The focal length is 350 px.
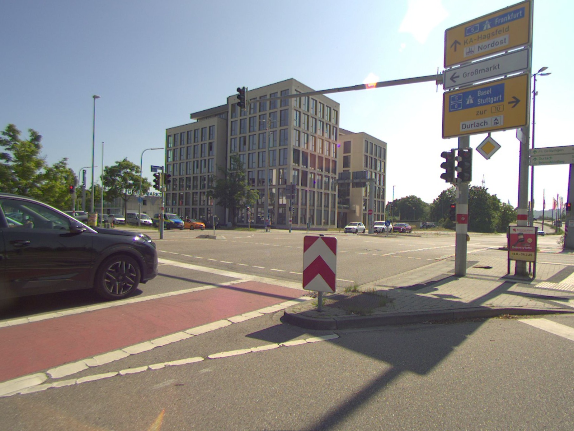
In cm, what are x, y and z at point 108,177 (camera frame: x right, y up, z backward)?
(-2131, 432, -4237)

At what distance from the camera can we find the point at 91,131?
28.0 metres

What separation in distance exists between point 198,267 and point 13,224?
168 inches

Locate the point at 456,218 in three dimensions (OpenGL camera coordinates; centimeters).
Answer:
(449, -8, -932)

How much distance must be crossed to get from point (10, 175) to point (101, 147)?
48.9 feet

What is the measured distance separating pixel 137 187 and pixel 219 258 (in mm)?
35250

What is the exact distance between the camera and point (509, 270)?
9.20 meters

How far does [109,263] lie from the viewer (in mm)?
5776

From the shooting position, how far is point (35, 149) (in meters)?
23.0

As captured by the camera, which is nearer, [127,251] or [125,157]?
[127,251]

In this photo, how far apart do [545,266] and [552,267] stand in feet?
0.56

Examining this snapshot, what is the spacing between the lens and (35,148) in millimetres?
25293

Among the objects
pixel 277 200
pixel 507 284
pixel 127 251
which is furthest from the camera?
pixel 277 200

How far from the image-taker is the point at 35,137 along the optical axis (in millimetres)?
24741

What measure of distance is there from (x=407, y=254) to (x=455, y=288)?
6401 millimetres

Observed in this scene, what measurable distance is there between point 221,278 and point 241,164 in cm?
5204

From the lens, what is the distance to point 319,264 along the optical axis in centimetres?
503

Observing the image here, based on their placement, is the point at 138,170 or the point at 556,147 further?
the point at 138,170

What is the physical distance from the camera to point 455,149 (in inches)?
365

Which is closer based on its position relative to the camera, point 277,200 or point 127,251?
point 127,251

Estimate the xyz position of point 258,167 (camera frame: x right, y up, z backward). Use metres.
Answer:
(-5.52, 8.93, -69.28)

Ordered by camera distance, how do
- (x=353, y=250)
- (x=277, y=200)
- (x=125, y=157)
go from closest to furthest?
(x=353, y=250) → (x=125, y=157) → (x=277, y=200)

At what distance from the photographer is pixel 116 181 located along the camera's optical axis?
148ft
